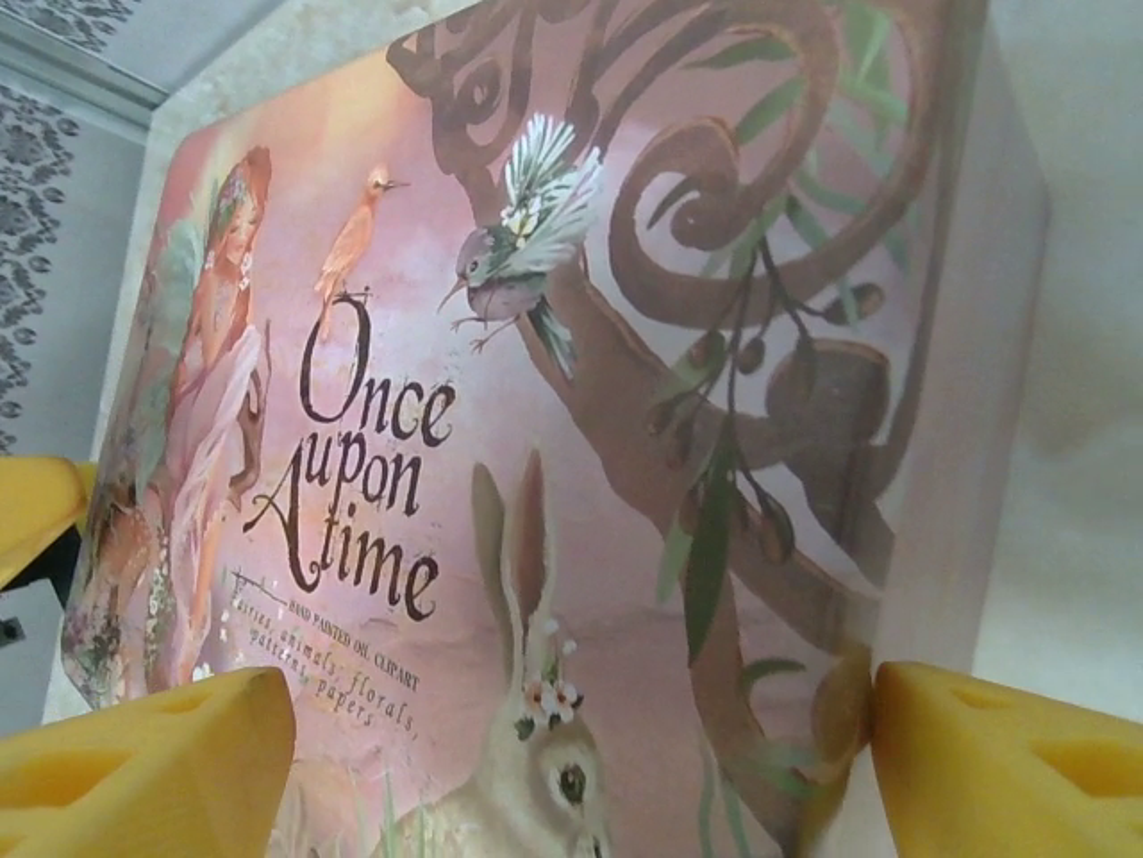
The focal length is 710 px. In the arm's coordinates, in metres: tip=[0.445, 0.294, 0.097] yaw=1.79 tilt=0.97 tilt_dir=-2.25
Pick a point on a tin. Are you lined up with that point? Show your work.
Tin: pixel (625, 535)
Spot straight below the gripper: (576, 702)
Offset right in the picture ≈ 0.013 m
Offset up in the picture ≈ 0.021 m
Picture right, in the arm's axes = (cos(yaw), sin(yaw)) = (cos(1.79), sin(1.79)) = (-0.217, 0.976)
Picture up, in the arm's axes = (-sin(yaw), cos(yaw)) = (-0.976, -0.217)
Move = offset right × picture right + offset up × picture up = 0.013 × (-0.217, 0.976) + 0.021 × (-0.976, -0.217) = (-0.023, 0.008) m
Target = tip + move = (0.445, 0.294) + (-0.023, 0.008) = (0.422, 0.302) m
Length of the move = √((-0.023)² + 0.008²) = 0.024 m
Lined up (within 0.02 m)? 0.024 ≥ 0.02, so no
